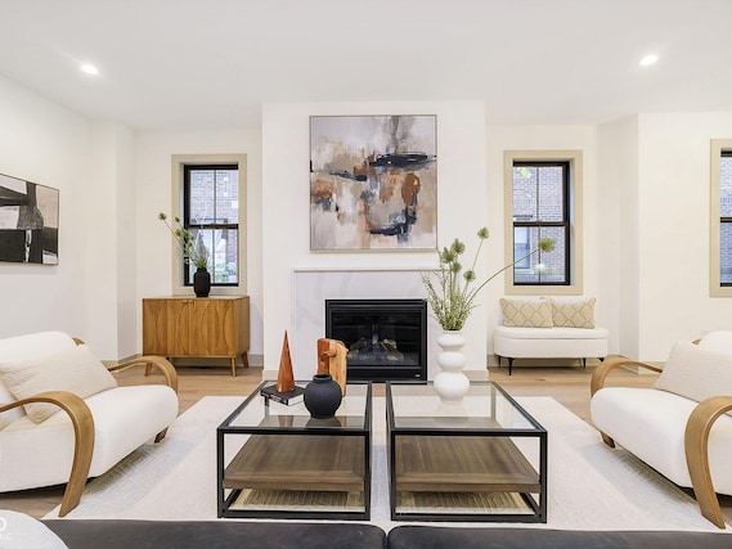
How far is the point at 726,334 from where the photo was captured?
258 centimetres

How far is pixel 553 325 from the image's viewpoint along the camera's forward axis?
4.91 m

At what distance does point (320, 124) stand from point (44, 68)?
2399 mm

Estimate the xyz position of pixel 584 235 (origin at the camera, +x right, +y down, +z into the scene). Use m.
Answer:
(2.61, -0.46, 5.11)

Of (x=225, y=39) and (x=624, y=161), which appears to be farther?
(x=624, y=161)

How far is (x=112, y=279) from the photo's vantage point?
4.90m

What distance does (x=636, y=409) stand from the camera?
227 centimetres

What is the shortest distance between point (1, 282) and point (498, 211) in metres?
5.01

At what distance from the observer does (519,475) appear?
1947mm

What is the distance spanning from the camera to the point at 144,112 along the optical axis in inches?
183

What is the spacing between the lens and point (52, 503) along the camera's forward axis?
2.09m

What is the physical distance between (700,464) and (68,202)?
5656mm

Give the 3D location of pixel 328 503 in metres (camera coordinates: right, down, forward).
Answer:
(-0.18, 1.09, 2.05)

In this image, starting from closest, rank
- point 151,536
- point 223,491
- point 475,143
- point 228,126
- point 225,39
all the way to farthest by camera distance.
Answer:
1. point 151,536
2. point 223,491
3. point 225,39
4. point 475,143
5. point 228,126

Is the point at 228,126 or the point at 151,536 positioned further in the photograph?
the point at 228,126

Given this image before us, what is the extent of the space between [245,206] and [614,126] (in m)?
4.50

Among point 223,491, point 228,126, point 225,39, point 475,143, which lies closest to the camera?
point 223,491

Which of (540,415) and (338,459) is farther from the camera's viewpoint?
(540,415)

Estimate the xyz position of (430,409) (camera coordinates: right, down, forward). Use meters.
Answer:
(0.34, 0.72, 2.27)

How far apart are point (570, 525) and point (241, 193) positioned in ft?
15.2

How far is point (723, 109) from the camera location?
463 cm

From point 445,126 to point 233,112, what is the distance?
2.29 meters

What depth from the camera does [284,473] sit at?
1964mm
